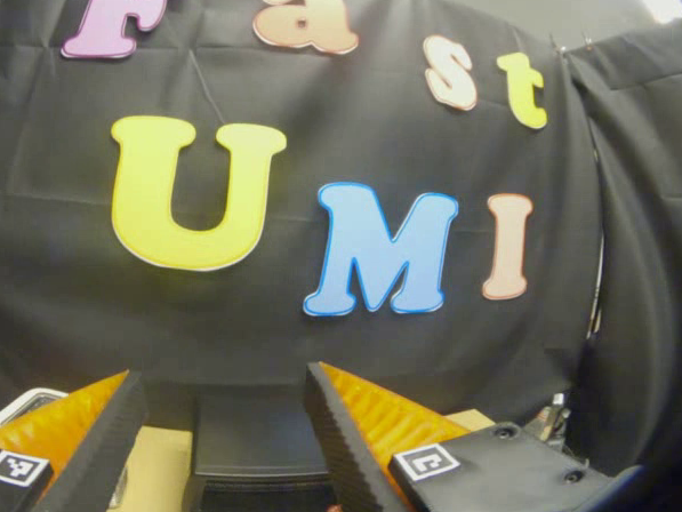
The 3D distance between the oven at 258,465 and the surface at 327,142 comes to 68.5 cm.
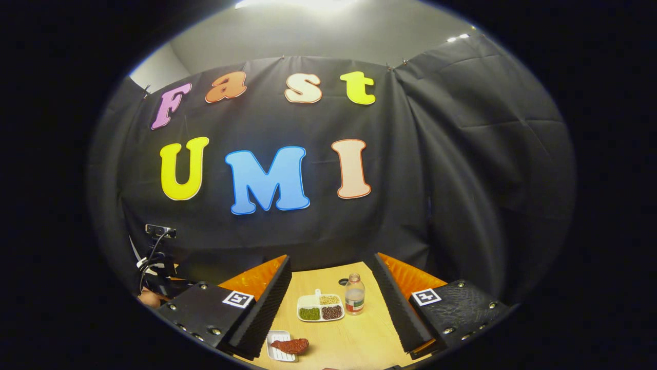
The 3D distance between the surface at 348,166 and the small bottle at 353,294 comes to 57.5 cm.
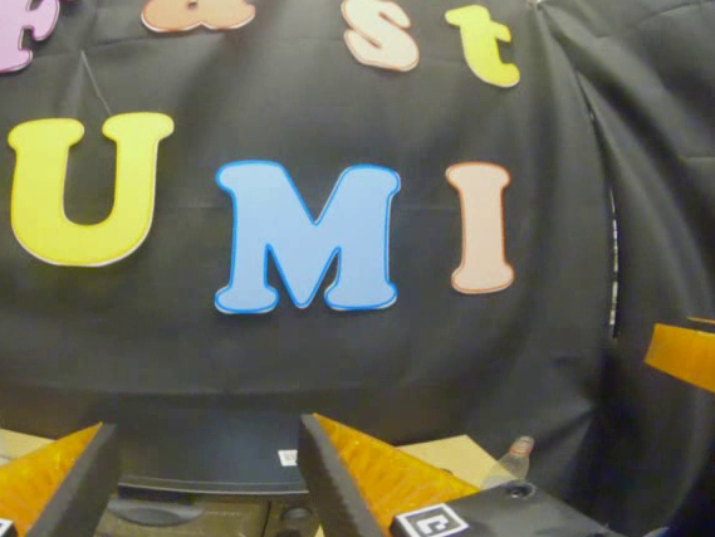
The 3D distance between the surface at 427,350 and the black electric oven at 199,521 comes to 60.0 cm.
